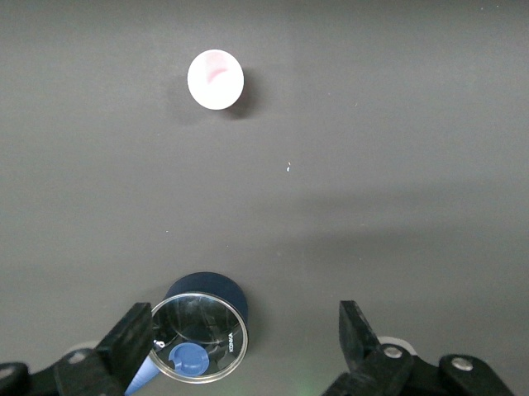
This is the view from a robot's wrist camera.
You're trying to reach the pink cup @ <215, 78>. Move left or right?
left

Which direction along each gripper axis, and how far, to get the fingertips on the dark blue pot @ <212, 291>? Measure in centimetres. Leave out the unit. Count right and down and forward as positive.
-8.3, 12.1, 36.1

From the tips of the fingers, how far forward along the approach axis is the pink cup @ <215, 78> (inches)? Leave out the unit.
12.6

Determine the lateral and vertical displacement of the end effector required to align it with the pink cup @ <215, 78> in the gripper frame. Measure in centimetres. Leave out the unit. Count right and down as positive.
-6.6, -21.4

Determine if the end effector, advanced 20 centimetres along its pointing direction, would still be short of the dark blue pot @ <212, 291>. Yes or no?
Yes.

